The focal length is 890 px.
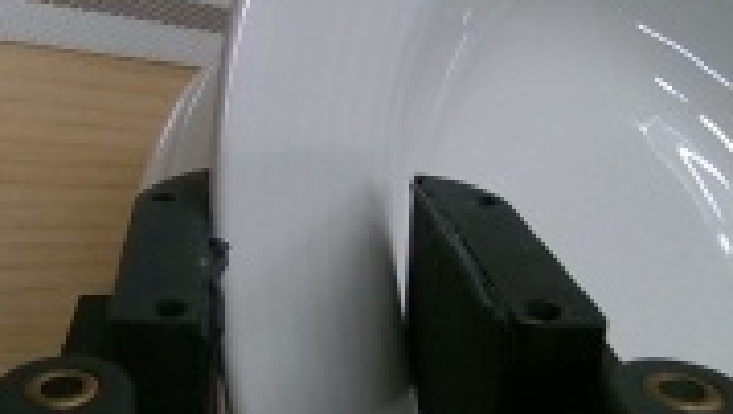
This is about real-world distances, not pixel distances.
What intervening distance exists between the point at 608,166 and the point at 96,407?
0.14 metres

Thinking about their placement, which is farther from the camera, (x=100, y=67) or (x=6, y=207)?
(x=100, y=67)

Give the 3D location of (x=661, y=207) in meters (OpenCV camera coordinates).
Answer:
(0.059, 0.000, 0.193)

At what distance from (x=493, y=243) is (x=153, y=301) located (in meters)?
0.03

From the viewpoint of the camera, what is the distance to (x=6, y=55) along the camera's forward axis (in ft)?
0.62

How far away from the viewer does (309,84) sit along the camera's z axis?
10.0 centimetres

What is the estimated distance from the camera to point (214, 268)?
8.4 centimetres

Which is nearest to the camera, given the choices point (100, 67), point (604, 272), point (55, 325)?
point (55, 325)

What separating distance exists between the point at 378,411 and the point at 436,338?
0.033ft

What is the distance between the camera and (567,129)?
18.2 centimetres

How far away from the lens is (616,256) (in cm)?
18.4

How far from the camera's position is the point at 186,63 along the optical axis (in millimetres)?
225

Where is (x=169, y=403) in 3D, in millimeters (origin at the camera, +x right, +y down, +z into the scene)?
(-17, 17, 75)

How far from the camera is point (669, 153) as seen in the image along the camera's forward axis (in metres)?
0.20

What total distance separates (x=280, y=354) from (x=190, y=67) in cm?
15.1

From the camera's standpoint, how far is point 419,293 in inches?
3.83
